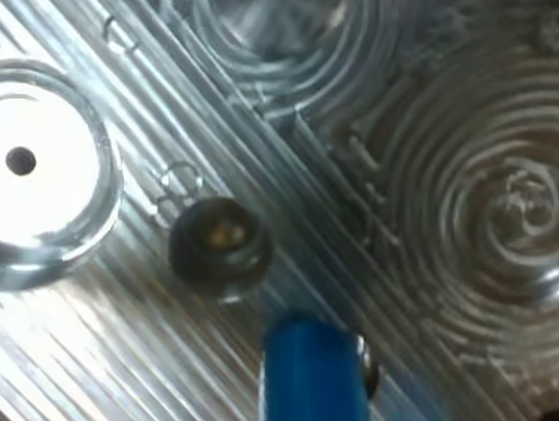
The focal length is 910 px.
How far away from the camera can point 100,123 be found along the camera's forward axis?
154 millimetres

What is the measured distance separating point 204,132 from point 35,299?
0.139ft

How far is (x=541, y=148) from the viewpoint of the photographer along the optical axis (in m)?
0.159

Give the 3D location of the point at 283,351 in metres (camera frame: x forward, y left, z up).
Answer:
(0.147, -0.001, -0.023)

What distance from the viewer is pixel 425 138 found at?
157 mm

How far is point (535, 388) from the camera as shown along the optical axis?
0.167 metres

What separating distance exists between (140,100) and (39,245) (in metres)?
0.031

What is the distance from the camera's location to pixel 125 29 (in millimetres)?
151

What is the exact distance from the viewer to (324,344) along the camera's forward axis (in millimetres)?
149

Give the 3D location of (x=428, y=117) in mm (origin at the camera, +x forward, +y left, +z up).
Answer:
(156, -25, 16)

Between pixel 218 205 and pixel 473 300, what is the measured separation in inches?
1.93

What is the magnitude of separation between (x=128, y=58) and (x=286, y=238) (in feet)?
0.132

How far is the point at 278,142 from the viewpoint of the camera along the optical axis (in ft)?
0.511

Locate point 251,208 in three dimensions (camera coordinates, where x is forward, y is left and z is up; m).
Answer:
(0.158, 0.005, 0.000)

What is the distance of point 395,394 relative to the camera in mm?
166

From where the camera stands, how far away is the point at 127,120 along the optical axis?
0.505 ft

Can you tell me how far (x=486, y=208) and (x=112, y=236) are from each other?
0.066 metres

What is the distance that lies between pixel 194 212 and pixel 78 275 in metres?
0.023
